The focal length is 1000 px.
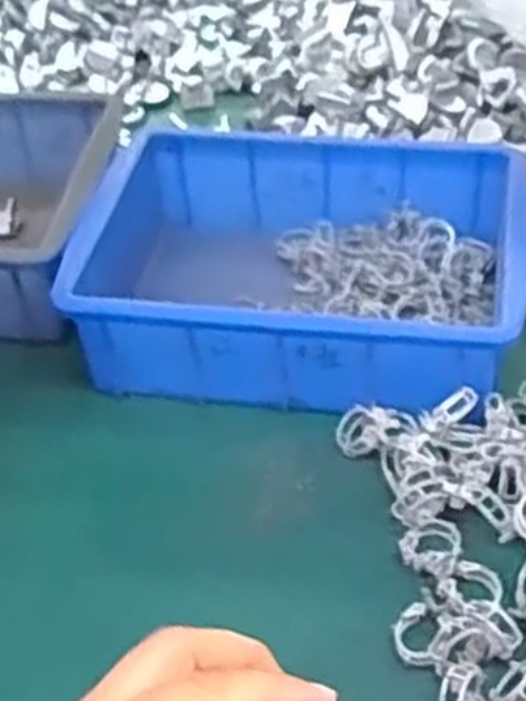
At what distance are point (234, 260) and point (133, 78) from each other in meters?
0.22

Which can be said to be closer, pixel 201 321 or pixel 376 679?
pixel 376 679

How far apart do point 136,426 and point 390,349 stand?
0.14 metres

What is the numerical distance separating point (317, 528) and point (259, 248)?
0.23 metres

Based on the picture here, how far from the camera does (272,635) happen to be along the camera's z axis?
1.461ft

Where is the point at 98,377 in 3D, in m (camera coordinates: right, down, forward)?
(-0.089, 0.016, 0.557)

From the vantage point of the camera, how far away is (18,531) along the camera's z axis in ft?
1.61

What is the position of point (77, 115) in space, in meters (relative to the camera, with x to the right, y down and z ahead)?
(-0.119, -0.150, 0.680)

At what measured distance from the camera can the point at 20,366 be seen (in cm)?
58.3

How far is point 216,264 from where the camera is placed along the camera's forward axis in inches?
26.06

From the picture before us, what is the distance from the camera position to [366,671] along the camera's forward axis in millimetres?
423

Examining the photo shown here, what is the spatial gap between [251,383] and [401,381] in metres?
0.08

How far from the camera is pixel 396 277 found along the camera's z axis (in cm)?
59.6

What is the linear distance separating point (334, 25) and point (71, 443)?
16.12 inches

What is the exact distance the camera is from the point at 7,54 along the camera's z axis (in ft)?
2.64

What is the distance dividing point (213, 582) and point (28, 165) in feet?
1.19

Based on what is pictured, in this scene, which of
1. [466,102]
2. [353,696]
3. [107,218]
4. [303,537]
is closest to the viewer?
[353,696]

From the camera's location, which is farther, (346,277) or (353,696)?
(346,277)

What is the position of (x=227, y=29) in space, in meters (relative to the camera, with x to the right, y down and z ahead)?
(-0.027, -0.263, 0.866)

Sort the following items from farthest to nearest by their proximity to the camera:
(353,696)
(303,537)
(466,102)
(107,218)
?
(466,102) > (107,218) > (303,537) > (353,696)

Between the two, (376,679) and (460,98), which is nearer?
(376,679)

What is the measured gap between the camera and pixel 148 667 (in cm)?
29.2

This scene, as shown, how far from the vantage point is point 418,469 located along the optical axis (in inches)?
18.94
